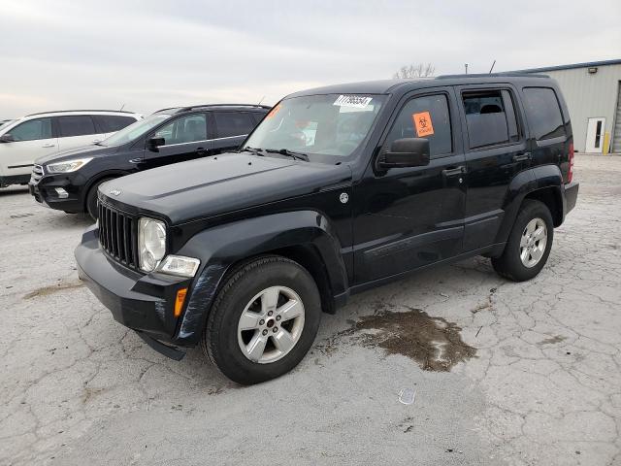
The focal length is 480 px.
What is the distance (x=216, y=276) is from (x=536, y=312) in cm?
280

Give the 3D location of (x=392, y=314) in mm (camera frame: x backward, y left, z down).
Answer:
(-4027, -690, 682)

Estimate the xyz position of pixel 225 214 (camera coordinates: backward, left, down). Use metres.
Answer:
(-2.77, 0.49, -0.11)

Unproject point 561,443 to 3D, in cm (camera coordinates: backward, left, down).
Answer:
(-243, -127, 107)

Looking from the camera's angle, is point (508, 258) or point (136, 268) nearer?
point (136, 268)

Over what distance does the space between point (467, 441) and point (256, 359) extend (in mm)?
1267

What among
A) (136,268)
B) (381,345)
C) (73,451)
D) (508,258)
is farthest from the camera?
(508,258)

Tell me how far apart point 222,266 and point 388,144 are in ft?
5.05

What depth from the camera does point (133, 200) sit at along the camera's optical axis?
294 centimetres

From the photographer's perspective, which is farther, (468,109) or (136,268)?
(468,109)

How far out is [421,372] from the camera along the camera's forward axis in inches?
123

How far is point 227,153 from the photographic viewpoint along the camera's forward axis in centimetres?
423

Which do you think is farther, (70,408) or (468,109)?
(468,109)

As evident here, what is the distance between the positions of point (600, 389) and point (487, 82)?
2615mm

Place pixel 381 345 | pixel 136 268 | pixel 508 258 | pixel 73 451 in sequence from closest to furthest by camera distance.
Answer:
pixel 73 451 < pixel 136 268 < pixel 381 345 < pixel 508 258

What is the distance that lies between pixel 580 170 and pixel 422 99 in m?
13.3

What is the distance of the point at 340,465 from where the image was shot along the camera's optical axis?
7.64 ft

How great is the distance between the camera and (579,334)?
3596 mm

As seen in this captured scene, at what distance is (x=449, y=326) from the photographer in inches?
149

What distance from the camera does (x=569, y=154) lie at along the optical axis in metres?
4.83

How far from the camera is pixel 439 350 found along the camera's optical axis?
134 inches

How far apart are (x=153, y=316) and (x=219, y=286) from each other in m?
0.39

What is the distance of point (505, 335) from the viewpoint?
3.62m
